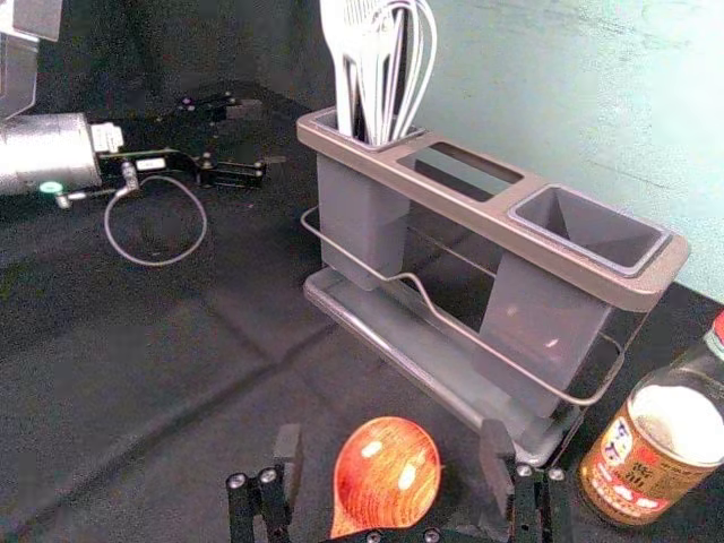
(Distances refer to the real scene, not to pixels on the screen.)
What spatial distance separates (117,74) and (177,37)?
0.12 meters

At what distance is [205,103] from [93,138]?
0.10 metres

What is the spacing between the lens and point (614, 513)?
25.1 centimetres

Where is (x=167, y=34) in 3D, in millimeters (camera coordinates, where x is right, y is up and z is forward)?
(-317, 391, 725)

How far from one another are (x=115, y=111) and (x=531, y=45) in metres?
0.68

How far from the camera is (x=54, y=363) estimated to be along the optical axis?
13.47 inches

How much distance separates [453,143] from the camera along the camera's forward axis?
0.923 ft

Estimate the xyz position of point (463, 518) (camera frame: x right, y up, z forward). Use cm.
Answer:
(6.2, -14.9, 26.7)

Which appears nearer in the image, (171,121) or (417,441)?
(417,441)

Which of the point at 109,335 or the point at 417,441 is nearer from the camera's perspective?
the point at 417,441

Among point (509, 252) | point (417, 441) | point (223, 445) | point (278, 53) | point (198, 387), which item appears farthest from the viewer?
point (278, 53)

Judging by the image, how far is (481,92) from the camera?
821mm

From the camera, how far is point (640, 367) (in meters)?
0.36

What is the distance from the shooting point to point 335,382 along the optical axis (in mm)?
336

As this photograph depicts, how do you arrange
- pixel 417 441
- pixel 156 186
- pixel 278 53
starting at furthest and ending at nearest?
1. pixel 278 53
2. pixel 156 186
3. pixel 417 441

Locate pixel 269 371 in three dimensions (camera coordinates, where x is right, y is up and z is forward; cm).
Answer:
(-7.0, -7.6, 34.2)

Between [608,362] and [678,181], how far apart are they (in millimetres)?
454

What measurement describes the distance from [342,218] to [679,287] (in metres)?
0.34

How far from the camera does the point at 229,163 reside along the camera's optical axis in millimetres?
378

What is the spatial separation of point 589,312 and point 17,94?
1.225ft

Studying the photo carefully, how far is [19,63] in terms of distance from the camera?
0.907 ft

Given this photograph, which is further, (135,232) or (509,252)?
(135,232)

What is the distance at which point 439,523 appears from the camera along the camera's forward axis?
0.874 feet
